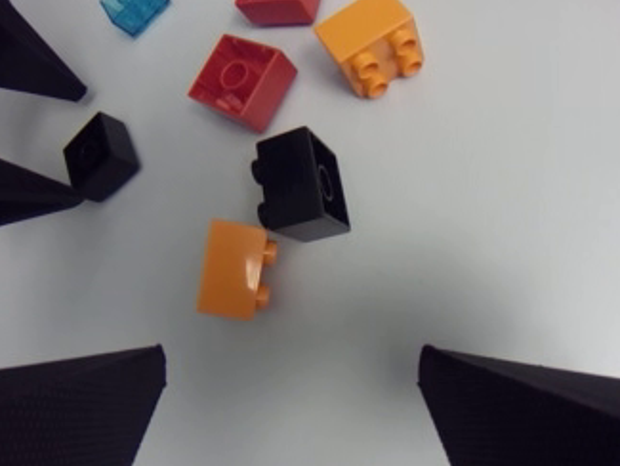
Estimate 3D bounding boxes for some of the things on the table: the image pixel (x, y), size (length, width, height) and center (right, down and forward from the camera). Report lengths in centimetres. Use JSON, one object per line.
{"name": "black toy brick", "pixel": [300, 180], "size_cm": [3.4, 2.4, 3.1], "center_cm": [0.0, -1.4, 15.2]}
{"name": "orange toy brick", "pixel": [235, 256], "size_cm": [3.1, 1.8, 3.4], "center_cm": [-2.0, 1.4, 15.3]}

